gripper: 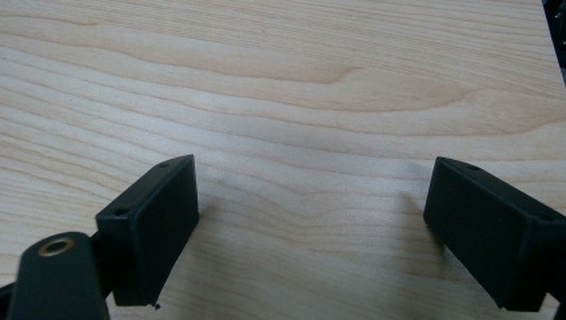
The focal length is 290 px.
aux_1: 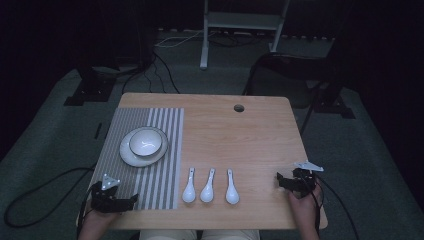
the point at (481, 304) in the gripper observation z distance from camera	3.6in
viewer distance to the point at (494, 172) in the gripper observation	4.4in
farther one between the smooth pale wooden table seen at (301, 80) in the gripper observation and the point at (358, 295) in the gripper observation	The smooth pale wooden table seen at (301, 80) in the gripper observation
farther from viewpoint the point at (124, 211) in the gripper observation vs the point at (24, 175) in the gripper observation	The point at (24, 175) in the gripper observation
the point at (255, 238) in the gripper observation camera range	3.9in
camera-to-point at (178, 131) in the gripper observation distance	4.7in
